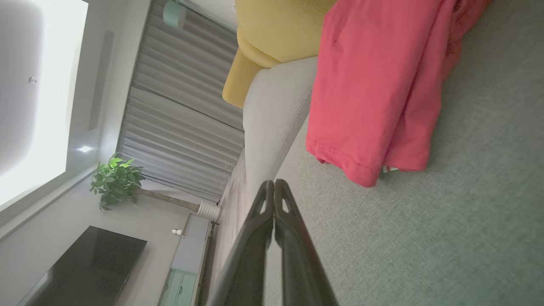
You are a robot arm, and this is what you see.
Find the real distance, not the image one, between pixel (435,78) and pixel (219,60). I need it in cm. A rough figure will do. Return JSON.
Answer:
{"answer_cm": 382}
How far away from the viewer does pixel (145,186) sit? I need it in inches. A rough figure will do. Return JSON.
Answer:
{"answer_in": 149}
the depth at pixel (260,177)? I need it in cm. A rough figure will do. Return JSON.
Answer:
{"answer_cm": 71}
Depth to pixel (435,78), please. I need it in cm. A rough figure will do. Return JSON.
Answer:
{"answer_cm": 14}
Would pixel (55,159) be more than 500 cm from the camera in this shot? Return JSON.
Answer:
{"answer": false}
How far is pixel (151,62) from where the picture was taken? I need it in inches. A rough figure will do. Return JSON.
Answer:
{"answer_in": 128}
